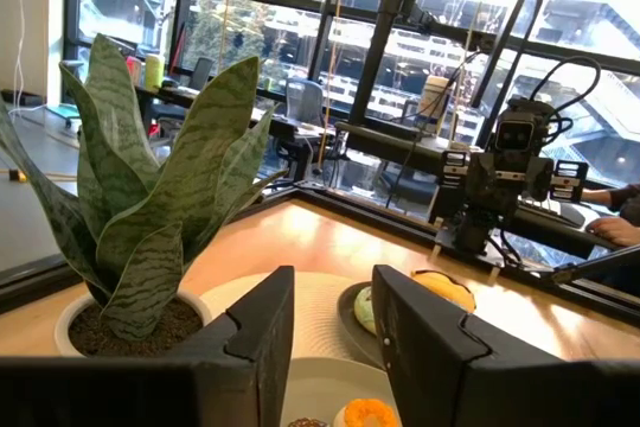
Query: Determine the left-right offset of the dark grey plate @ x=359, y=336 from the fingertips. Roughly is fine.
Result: Right 5 cm
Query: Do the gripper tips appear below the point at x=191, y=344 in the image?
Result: No
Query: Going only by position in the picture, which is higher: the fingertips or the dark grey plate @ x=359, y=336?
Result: The fingertips
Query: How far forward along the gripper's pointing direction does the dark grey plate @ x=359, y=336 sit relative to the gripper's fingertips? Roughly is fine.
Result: 25 cm
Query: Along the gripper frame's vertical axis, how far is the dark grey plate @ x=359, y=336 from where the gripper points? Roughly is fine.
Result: Down 21 cm
